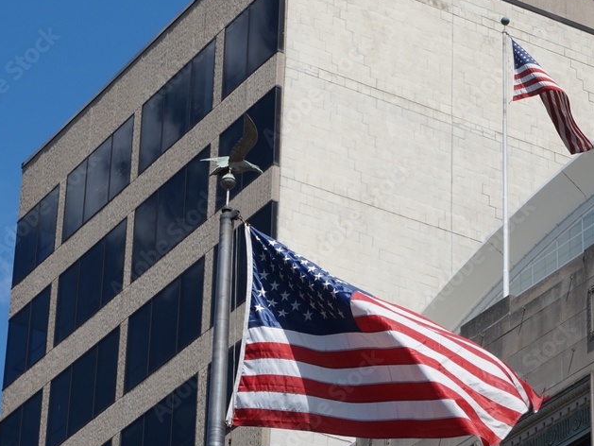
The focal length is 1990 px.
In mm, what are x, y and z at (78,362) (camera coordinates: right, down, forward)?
(-5560, 3551, 50514)

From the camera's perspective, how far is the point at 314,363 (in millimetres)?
25495

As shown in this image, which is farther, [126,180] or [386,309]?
[126,180]

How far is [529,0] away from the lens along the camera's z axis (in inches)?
2136

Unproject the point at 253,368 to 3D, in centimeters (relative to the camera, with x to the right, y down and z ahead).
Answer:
(-55, 184, 2510)

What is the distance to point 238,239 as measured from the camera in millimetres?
46511

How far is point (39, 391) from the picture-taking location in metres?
51.9

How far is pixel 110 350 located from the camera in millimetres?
49444

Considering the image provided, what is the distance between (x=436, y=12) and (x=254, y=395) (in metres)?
27.4

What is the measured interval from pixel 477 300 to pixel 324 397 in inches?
697

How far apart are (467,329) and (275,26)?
14.8 metres

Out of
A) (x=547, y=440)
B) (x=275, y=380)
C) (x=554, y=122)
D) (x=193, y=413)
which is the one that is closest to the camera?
(x=275, y=380)

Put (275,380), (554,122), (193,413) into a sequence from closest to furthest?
1. (275,380)
2. (554,122)
3. (193,413)

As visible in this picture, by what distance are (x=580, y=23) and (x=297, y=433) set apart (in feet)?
55.9

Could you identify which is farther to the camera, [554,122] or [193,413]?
[193,413]

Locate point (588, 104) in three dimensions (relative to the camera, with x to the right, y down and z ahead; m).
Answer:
(7.71, -3.13, 52.72)

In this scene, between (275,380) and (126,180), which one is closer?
(275,380)

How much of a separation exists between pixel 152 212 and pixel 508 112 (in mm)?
9428

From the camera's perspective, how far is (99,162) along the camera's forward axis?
53.2 meters

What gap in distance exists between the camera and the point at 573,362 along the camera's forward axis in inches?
1237

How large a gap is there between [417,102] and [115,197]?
27.6 ft

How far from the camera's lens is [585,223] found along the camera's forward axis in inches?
1601

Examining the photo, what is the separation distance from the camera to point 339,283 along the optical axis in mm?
25965
